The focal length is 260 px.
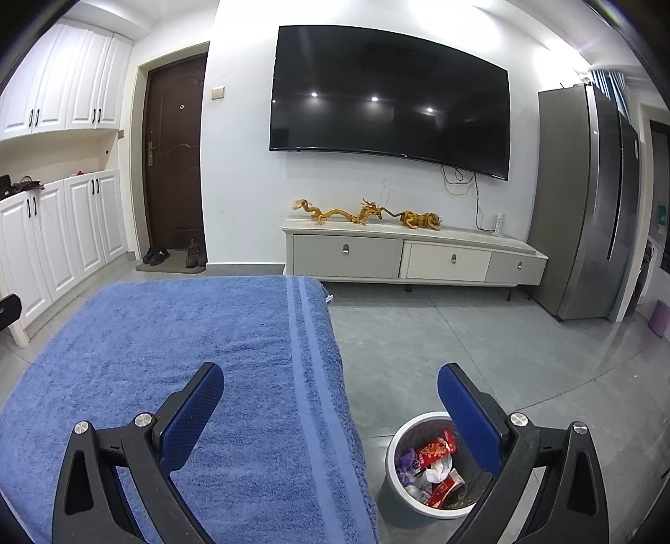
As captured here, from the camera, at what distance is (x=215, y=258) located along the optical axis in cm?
164.6

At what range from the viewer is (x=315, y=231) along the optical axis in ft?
4.19

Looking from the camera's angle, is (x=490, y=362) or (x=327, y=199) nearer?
(x=490, y=362)

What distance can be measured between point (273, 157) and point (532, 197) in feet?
6.31

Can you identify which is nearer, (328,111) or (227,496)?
(227,496)

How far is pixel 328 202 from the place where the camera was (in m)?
1.50

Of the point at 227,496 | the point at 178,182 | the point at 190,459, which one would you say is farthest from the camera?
the point at 178,182

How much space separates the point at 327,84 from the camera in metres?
1.10

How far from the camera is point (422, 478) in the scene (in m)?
0.43

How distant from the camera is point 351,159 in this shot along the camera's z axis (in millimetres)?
1379

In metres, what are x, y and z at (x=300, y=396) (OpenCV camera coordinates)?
(-0.036, 0.123, 0.285)

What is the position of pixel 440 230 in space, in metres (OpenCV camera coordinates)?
(0.662, -0.370, 1.442)

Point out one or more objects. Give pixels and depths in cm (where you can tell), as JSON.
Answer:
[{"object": "grey fridge", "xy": [586, 209]}, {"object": "blue towel-covered table", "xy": [210, 356], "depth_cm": 33.1}, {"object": "low TV cabinet", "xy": [415, 260], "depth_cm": 138.1}, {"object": "wall TV", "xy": [390, 96], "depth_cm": 114.1}, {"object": "grey trash bin", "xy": [396, 490], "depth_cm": 33.1}]

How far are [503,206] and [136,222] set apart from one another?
3.13m

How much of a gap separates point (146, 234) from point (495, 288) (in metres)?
3.17

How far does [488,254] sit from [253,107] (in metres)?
1.69

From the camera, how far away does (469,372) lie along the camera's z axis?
944 mm

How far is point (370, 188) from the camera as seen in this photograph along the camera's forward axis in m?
1.46
